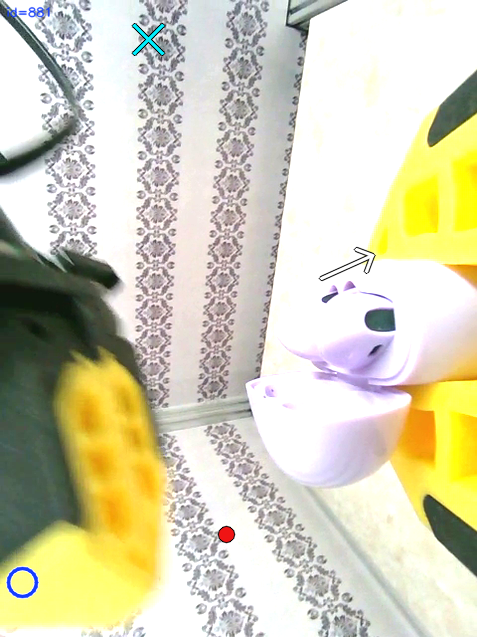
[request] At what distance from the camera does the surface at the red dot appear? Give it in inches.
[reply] 23.5
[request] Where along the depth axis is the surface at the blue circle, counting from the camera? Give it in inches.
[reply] 2.9
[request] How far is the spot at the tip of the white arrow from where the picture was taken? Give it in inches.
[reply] 3.1
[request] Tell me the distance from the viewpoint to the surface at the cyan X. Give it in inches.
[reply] 21.9
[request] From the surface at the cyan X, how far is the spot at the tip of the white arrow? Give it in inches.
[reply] 25.2
